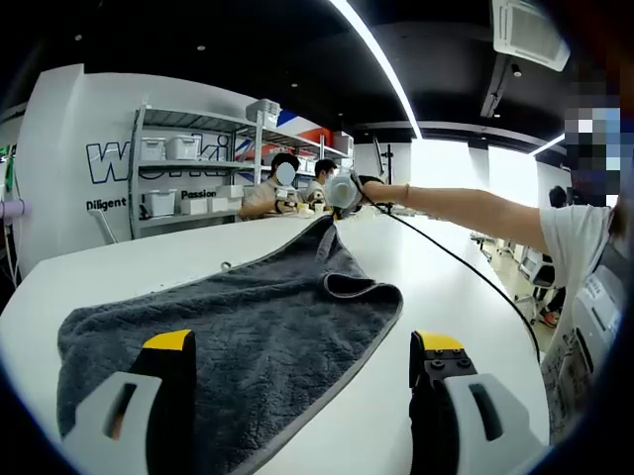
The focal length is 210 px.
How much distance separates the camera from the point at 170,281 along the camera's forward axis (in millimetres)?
347

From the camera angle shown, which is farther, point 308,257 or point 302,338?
point 308,257

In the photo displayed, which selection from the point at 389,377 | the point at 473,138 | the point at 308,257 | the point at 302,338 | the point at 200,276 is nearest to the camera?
the point at 389,377

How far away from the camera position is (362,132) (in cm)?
519.4

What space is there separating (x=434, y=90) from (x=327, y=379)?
457.7 cm

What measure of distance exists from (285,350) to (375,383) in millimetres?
101

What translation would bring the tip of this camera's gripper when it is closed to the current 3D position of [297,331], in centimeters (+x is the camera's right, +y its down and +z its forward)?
(-1.6, 6.3, 11.5)

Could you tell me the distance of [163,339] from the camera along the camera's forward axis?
80 millimetres

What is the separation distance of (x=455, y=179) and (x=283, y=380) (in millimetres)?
5648

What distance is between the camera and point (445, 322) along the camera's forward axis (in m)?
0.248

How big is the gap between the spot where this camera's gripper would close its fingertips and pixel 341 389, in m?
0.099

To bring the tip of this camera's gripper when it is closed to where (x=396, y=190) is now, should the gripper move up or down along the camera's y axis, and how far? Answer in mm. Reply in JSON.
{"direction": "up", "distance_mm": 157}

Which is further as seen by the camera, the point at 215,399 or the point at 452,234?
the point at 452,234

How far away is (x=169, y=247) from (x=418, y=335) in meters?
0.727

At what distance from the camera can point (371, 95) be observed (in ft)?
11.629

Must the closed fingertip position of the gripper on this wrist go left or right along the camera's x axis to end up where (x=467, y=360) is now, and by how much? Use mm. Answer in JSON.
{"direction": "right", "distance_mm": 66}

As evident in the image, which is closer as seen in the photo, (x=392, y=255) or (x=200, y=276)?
(x=200, y=276)

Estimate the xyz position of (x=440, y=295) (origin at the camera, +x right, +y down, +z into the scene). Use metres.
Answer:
(0.240, 0.107, 0.331)

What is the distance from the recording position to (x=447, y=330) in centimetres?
22.8

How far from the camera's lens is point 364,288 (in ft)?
1.099

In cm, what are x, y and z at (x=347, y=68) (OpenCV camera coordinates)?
(58.9, -291.2, 267.3)

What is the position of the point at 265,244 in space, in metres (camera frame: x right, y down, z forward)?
(-0.151, 0.021, 0.662)

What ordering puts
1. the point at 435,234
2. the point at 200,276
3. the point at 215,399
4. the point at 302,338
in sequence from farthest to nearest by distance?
1. the point at 435,234
2. the point at 200,276
3. the point at 302,338
4. the point at 215,399

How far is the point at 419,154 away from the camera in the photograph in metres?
4.640

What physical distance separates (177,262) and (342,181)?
1.481ft

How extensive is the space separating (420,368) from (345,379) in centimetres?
12.8

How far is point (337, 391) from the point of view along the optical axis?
152 mm
